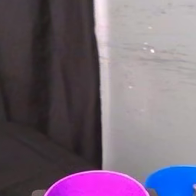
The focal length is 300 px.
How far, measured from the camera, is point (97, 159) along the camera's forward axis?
1.02 meters

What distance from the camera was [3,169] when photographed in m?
0.61

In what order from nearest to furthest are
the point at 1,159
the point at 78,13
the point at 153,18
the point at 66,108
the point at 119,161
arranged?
1. the point at 1,159
2. the point at 153,18
3. the point at 78,13
4. the point at 66,108
5. the point at 119,161

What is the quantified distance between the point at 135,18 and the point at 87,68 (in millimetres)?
204

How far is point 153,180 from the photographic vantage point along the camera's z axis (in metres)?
0.23

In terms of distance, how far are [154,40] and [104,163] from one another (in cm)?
48.7

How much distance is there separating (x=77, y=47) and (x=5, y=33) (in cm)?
21.5

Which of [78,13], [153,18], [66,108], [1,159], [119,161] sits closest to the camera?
[1,159]

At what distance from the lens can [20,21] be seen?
81.5cm

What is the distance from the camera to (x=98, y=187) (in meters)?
0.16

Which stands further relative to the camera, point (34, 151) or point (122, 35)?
point (122, 35)

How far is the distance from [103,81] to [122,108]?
0.343 ft

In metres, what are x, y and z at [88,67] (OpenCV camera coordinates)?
(-0.030, -0.092, 0.919)

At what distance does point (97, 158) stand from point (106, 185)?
875mm

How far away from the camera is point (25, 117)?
90.0cm

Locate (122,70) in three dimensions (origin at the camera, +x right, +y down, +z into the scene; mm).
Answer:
(71, -81, 913)

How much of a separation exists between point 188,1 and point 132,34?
190mm

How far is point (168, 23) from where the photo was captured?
74.9cm

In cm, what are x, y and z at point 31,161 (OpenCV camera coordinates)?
(-14.3, 13.6, 63.7)

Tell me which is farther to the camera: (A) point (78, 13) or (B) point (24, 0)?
(A) point (78, 13)

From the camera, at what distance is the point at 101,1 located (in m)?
0.90

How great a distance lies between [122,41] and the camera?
2.895ft
